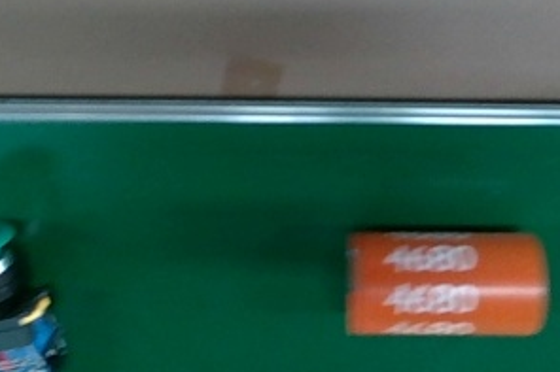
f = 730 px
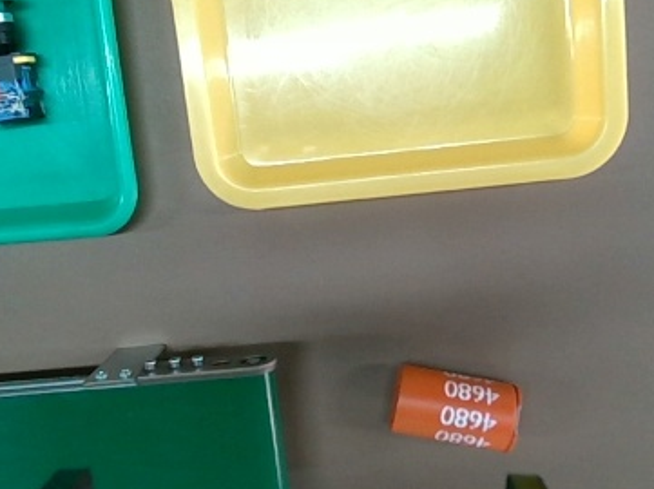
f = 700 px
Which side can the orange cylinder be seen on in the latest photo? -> right
